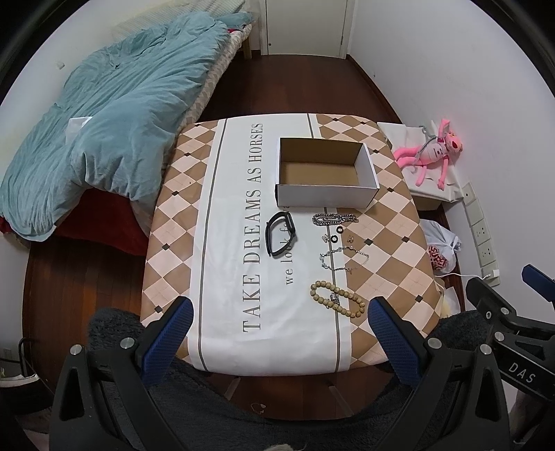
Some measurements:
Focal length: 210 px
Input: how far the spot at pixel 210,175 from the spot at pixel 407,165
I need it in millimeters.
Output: 812 mm
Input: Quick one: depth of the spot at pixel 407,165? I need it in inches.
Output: 30.5 in
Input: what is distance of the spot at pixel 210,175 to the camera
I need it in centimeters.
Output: 43.9 cm
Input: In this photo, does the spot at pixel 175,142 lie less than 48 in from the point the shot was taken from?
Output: yes
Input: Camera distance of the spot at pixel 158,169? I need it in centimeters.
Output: 41.0 cm
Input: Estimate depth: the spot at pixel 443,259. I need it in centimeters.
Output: 61.9 cm
